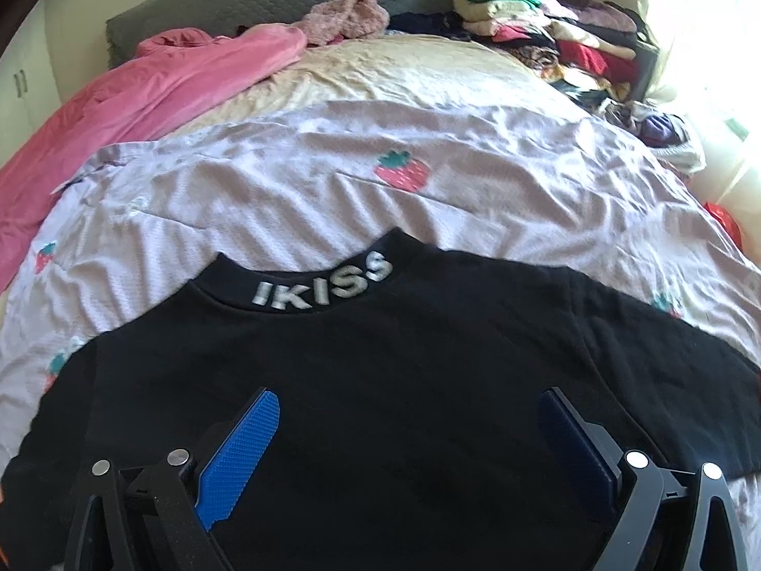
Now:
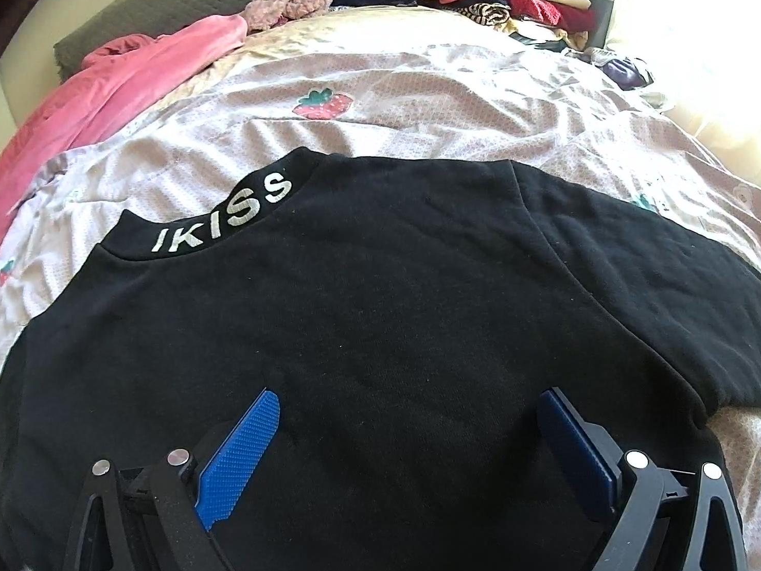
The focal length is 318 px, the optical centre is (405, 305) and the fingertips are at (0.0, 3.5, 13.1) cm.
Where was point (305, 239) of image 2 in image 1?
[403, 321]
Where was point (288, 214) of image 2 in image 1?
[390, 296]
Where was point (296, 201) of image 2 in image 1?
[396, 284]
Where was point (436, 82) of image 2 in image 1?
[507, 167]
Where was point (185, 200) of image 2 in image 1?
[276, 249]
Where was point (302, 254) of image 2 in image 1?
[402, 335]
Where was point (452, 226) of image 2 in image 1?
[516, 324]
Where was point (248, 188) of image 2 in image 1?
[355, 266]
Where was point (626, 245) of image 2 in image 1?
[641, 344]
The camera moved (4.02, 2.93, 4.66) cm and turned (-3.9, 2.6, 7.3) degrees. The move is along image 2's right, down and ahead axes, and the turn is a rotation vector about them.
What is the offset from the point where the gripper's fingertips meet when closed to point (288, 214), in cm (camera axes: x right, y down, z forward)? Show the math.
In image 1: (390, 296)
Lens distortion: too large to triangulate
Depth ≈ 15.2 cm
Right of the camera ≈ -6.0 cm
Down from the camera ≈ -4.7 cm
From the fingertips = (right, down, depth) - fingertips = (-6.0, -4.7, 15.2) - (0.0, 3.5, 13.1) = (-6.0, -8.2, 2.1) cm
Between the fingers? no
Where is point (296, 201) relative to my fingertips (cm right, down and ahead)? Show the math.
In image 1: (396, 284)
Lens distortion: too large to triangulate
Depth ≈ 15.7 cm
Right of the camera ≈ -5.9 cm
Down from the camera ≈ -5.6 cm
From the fingertips = (right, down, depth) - fingertips = (-5.9, -5.6, 15.7) - (0.0, 3.5, 13.1) = (-5.9, -9.1, 2.6) cm
Between the fingers? no
